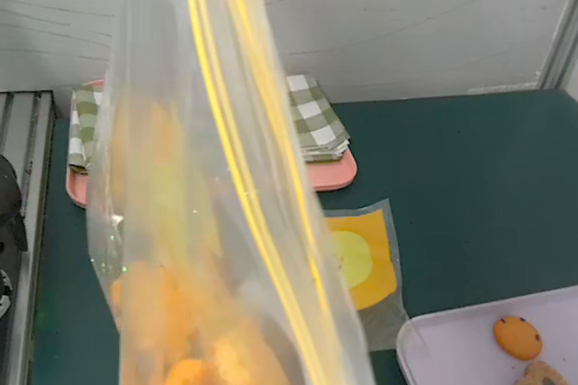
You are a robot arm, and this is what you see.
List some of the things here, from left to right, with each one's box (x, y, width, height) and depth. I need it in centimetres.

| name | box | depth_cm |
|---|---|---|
| green checkered cloth | [67, 75, 283, 98] | 67.9 |
| round cookie | [494, 316, 49, 45] | 52.6 |

